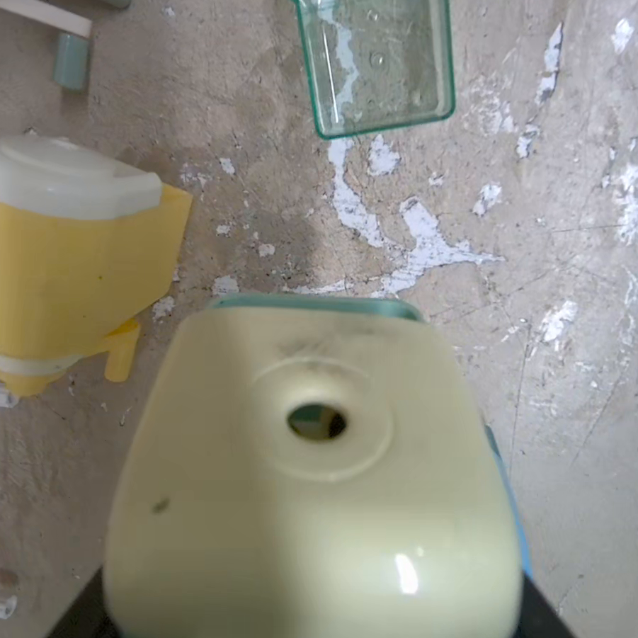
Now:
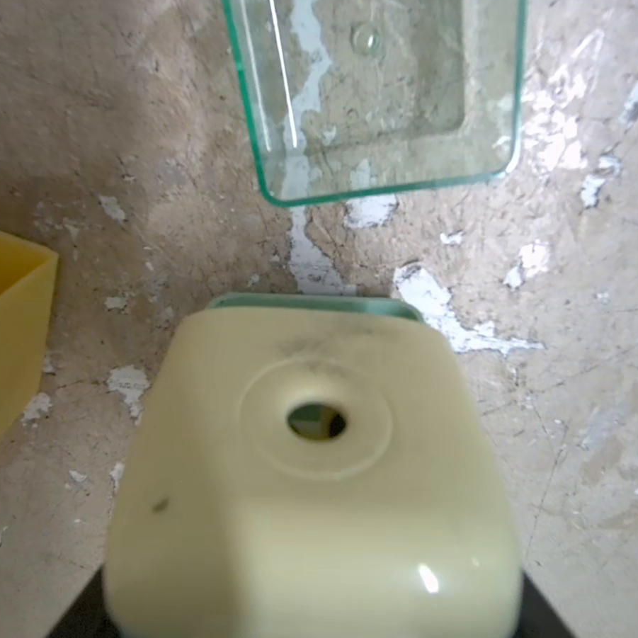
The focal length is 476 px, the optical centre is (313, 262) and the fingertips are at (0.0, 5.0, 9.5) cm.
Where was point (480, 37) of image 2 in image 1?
[444, 56]
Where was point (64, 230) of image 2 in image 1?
[197, 181]
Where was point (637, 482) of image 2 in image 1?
[591, 376]
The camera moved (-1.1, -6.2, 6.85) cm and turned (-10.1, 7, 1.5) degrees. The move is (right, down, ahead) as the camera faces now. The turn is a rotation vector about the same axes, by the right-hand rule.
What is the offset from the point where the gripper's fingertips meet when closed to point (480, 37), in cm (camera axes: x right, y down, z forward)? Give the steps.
In image 1: (444, 56)
Lens distortion: small
Without the rotation = (444, 56) rotated by (10.1, -7, -1.5) degrees = (386, -49)
Shift in x = 386 - 480 = -94 px
Pixels from centre = 386 - 313 = 73 px
Depth = (focal length * move right - pixels from centre * move ahead) / shift = (476 * (-1.1) - 73 * 6.85) / (-94) = (-523.6 - 500.05) / (-94) = -1023.65 / (-94) = 10.9 cm
Right of the camera: about 3.8 cm
Down from the camera: about -4.8 cm
Offset = (right, down, depth) - fingertips = (3.8, -4.8, 10.9) - (0.0, 5.0, 9.5) = (3.8, -9.8, 1.4) cm
Between the fingers? no
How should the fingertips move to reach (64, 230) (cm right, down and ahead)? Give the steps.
In image 1: (197, 181)
Lens distortion: small
Without the rotation = (197, 181) rotated by (10.1, -7, -1.5) degrees = (122, 90)
Shift in y = 90 - 230 = -140 px
Pixels from centre = 90 - 262 = -172 px
Depth = (focal length * move down - pixels from centre * move ahead) / shift = (476 * (-6.2) - (-172) * 6.85) / (-140) = (-2951.2 - (-1178.2)) / (-140) = -1773 / (-140) = 12.7 cm
Right of the camera = (x - centre x) * depth / focal length = (64 - 313) * 12.7 / 476 = -6.6 cm
Down from the camera = (y - centre y) * depth / focal length = (230 - 262) * 12.7 / 476 = -0.9 cm
Offset = (right, down, depth) - fingertips = (-6.6, -0.9, 12.7) - (0.0, 5.0, 9.5) = (-6.6, -5.9, 3.2) cm
Between the fingers? no
